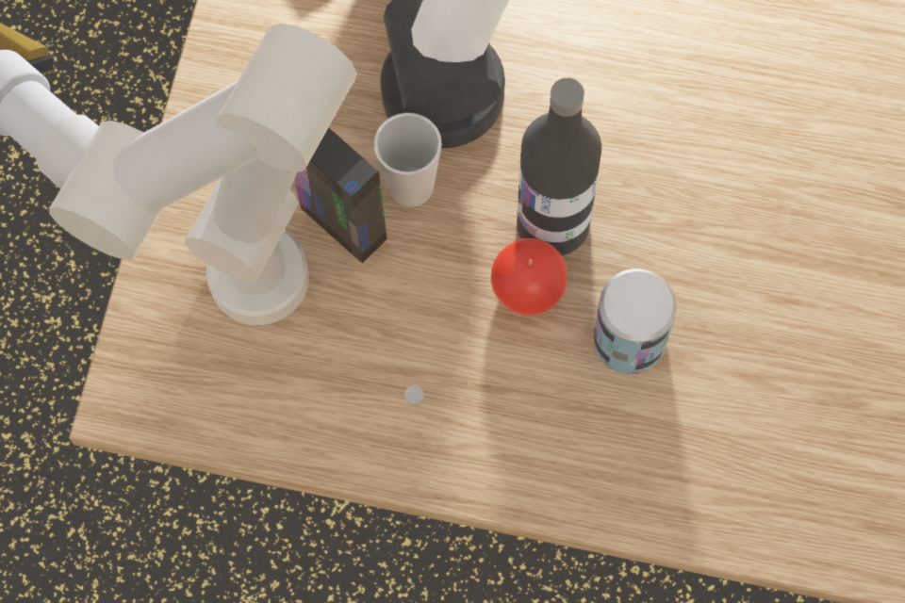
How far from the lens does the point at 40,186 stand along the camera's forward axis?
280.8 cm

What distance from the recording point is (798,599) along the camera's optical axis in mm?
2581

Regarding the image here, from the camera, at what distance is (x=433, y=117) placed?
1.874m

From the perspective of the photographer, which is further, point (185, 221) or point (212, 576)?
point (212, 576)

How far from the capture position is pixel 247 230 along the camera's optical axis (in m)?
1.656

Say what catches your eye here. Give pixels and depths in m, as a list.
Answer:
- can (633,320): 1.747 m
- box (343,196): 1.742 m

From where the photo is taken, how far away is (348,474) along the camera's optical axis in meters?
1.812

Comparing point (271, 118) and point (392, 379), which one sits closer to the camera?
point (271, 118)

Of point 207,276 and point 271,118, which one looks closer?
point 271,118

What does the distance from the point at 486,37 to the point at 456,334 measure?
30.1 centimetres

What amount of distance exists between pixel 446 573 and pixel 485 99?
3.100 feet

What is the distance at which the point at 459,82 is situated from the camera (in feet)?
5.948

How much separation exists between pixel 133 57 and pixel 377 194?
121.8 cm

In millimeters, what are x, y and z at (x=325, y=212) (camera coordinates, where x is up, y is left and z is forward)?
(89, 127, 1840)

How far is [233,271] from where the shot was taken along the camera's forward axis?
5.715ft

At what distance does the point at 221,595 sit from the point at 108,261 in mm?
541

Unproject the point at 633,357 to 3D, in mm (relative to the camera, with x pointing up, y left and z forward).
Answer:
(-55, -176, 1790)

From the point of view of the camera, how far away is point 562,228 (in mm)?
1816
